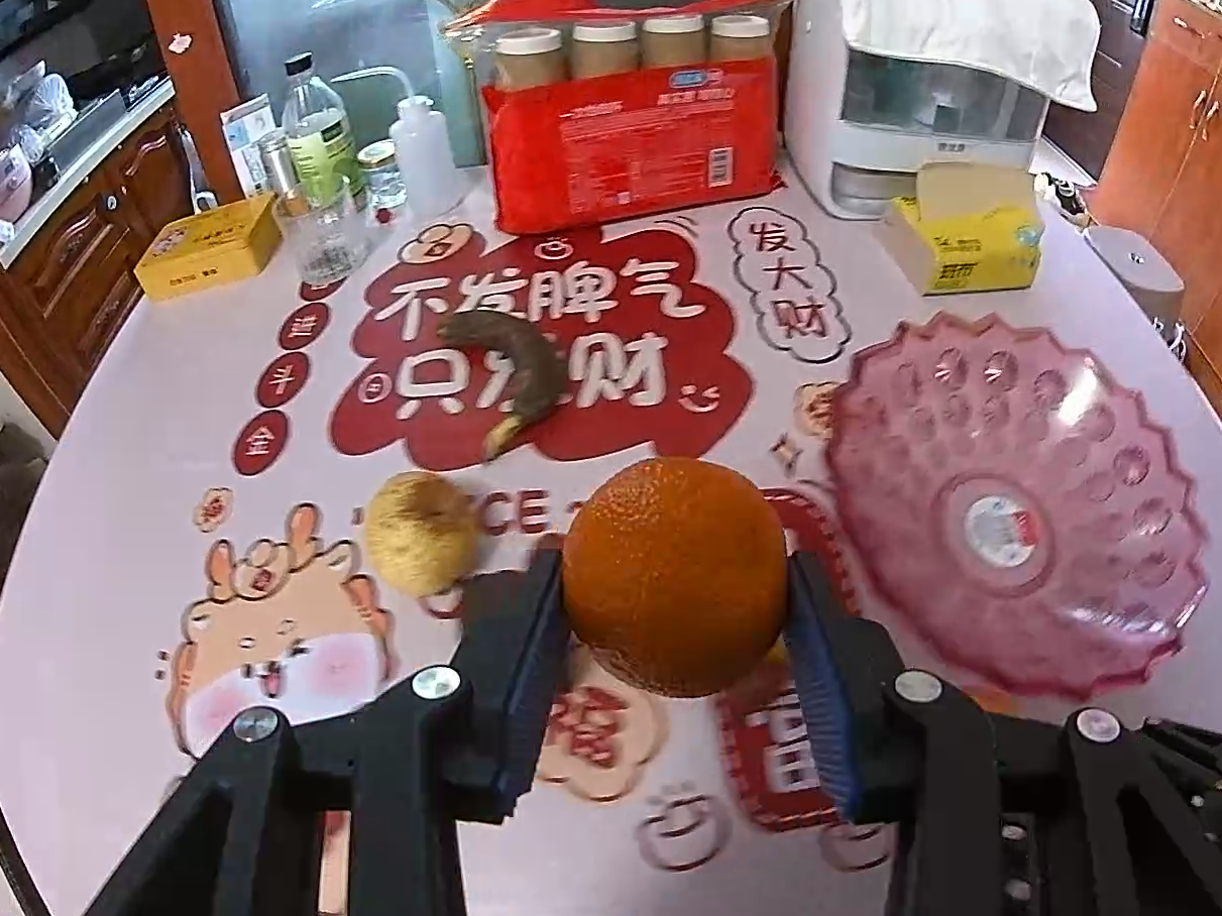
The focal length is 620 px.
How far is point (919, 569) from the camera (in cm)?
33.1
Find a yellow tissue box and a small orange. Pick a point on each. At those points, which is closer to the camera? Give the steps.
Yellow tissue box: at (225, 244), depth ~ 52.4 cm
Small orange: at (673, 554), depth ~ 10.0 cm
Comparison: 10.0 < 52.4
Closer to the camera: small orange
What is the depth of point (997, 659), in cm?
26.9
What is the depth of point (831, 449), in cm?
33.2
